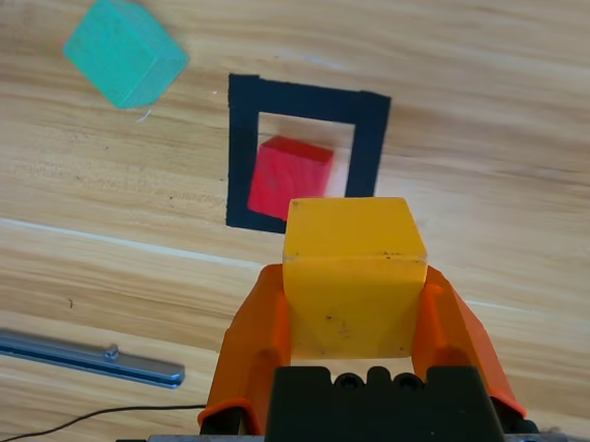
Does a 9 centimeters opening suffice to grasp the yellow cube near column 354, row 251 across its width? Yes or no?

Yes

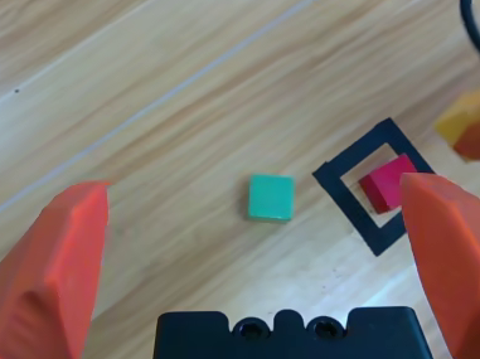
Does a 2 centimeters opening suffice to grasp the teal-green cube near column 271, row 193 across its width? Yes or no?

No

